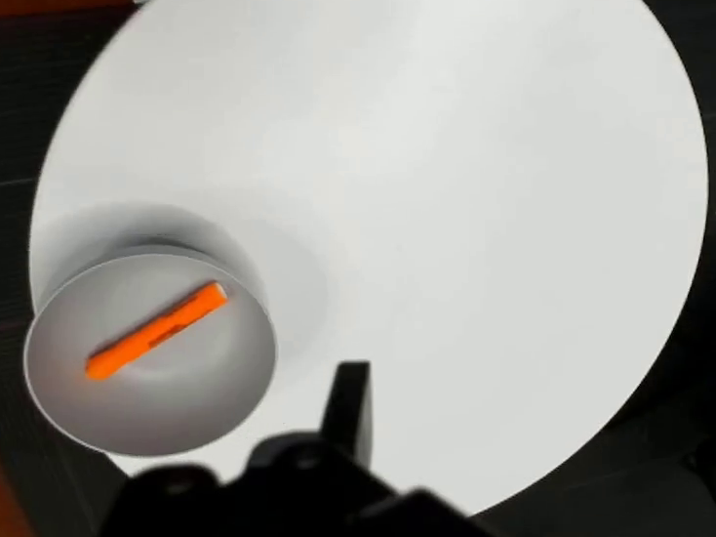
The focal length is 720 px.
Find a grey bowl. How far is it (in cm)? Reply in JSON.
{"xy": [173, 401], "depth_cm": 58.0}
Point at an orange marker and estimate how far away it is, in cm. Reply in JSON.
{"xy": [208, 299], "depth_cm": 53.9}
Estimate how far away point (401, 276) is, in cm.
62.7
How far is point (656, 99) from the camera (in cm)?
62.4
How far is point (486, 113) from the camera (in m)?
0.581
